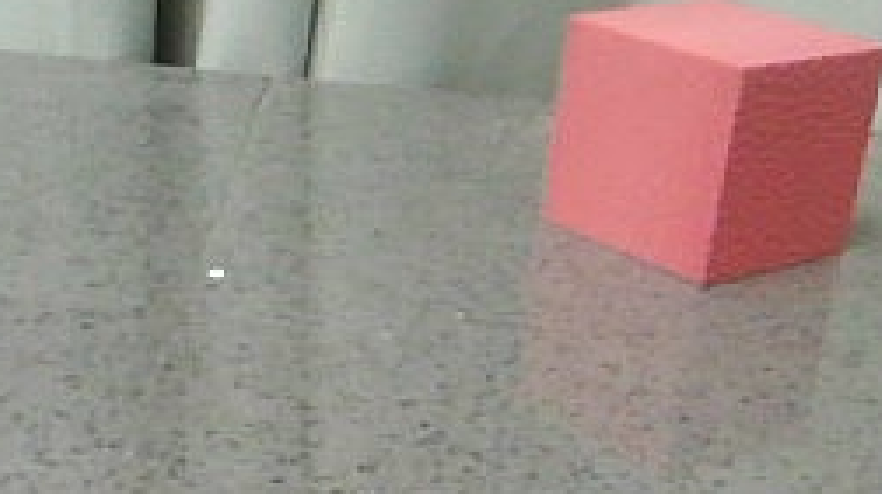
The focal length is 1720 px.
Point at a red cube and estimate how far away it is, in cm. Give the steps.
Location: (708, 141)
Endpoints: (558, 108), (859, 173)
Apparent size = √((859 − 558)² + (173 − 108)²) = 308 px
Actual size ≈ 8.4 cm
Distance from the camera = focal length × actual size / apparent size = 1720 × 8.4 / 308 = 46.9 cm
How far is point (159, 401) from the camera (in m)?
0.373
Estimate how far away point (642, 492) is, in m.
0.349
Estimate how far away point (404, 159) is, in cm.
54.5
